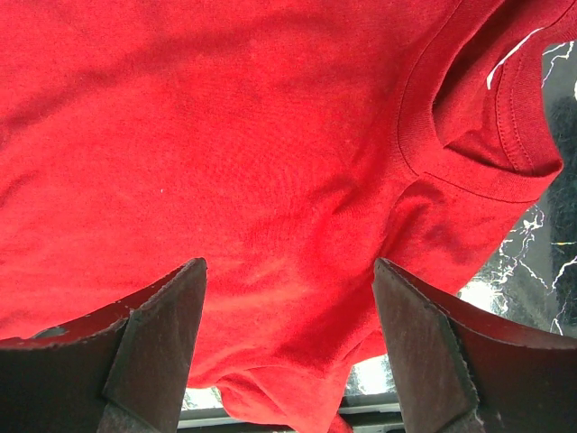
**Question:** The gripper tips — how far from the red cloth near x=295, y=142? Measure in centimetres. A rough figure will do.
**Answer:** 10 cm.

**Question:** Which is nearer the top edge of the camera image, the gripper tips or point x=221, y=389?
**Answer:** The gripper tips.

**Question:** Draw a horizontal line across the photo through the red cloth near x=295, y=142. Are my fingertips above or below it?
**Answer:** Below.

